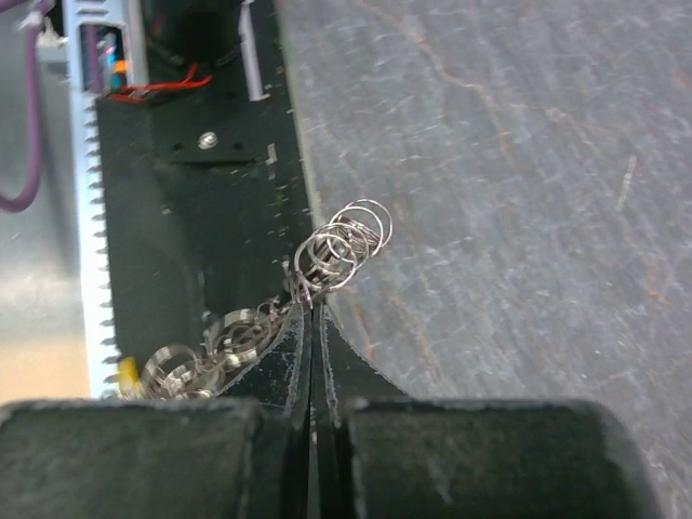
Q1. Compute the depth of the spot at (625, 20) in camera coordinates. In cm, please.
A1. 52.0 cm

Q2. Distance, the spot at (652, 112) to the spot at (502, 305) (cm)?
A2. 29.7 cm

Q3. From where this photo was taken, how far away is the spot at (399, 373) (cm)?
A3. 32.7 cm

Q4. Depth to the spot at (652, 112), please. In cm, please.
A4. 49.5 cm

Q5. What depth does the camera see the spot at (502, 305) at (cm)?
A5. 37.0 cm

